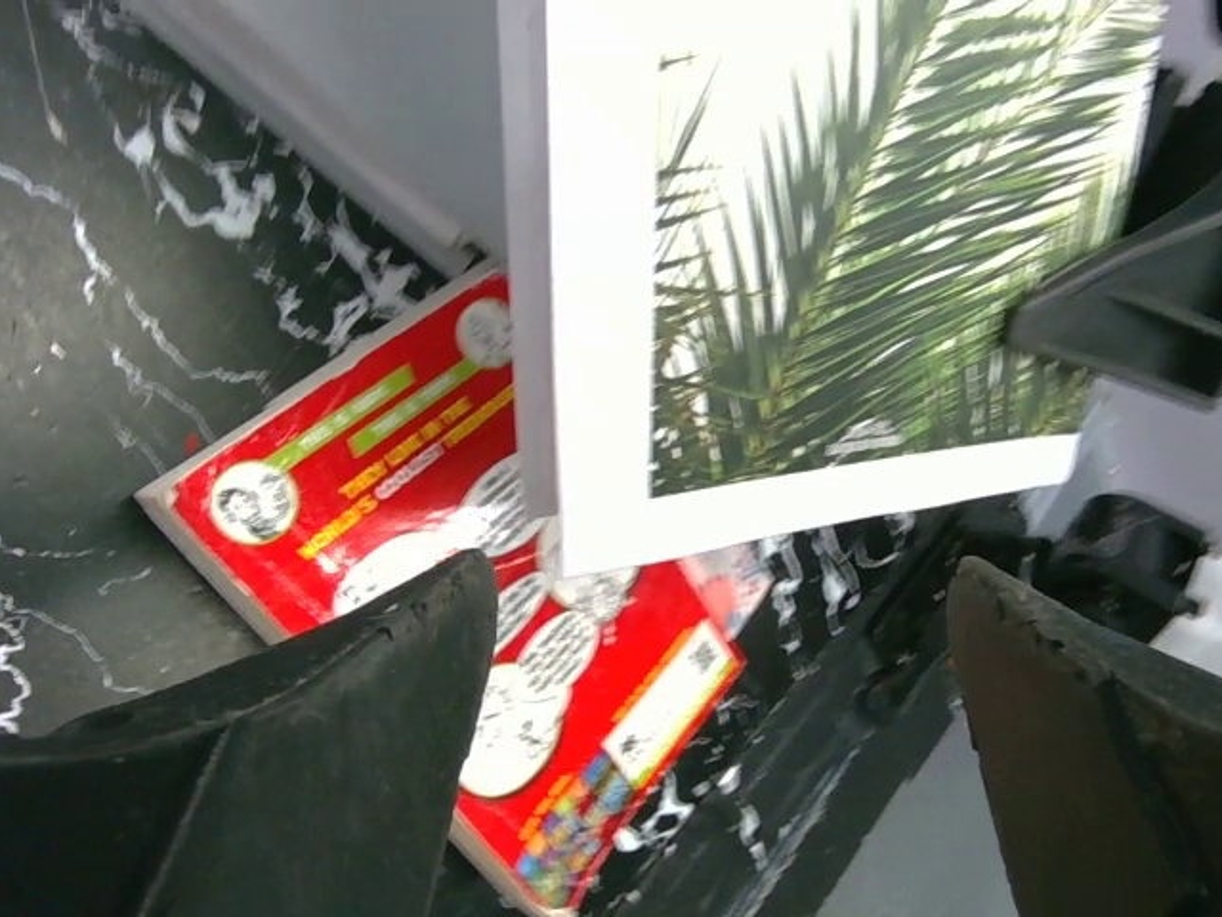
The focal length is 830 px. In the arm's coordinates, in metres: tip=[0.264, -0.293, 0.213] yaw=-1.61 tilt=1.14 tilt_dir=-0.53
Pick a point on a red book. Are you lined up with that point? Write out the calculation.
Red book: pixel (361, 482)
Where the gripper would land if lowered straight down: (380, 541)
Error right in the image ≈ -0.006 m
Error up in the image ≈ 0.018 m
Image right, in the arm's axes = (cos(yaw), sin(yaw)) = (cos(-1.61), sin(-1.61)) = (-0.039, -0.999)
Image up, in the arm's axes = (-sin(yaw), cos(yaw)) = (0.999, -0.039)
Move = error right × image right + error up × image up = -0.006 × (-0.039, -0.999) + 0.018 × (0.999, -0.039) = (0.018, 0.005) m
Target = tip + move = (0.264, -0.293) + (0.018, 0.005) = (0.282, -0.288) m
Distance to move = √(0.018² + 0.005²) = 0.019 m
Lined up (within 0.02 m)? 0.019 < 0.02, so yes
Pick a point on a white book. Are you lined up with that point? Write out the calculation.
White book: pixel (810, 172)
Where the gripper would land if lowered straight down: (380, 541)
Error right in the image ≈ 0.040 m
Error up in the image ≈ 0.087 m
Image right, in the arm's axes = (cos(yaw), sin(yaw)) = (cos(-1.61), sin(-1.61)) = (-0.039, -0.999)
Image up, in the arm's axes = (-sin(yaw), cos(yaw)) = (0.999, -0.039)
Move = error right × image right + error up × image up = 0.040 × (-0.039, -0.999) + 0.087 × (0.999, -0.039) = (0.085, -0.043) m
Target = tip + move = (0.264, -0.293) + (0.085, -0.043) = (0.349, -0.336) m
Distance to move = √(0.085² + (-0.043)²) = 0.095 m
Lined up (within 0.02 m)? 0.095 ≥ 0.02, so no
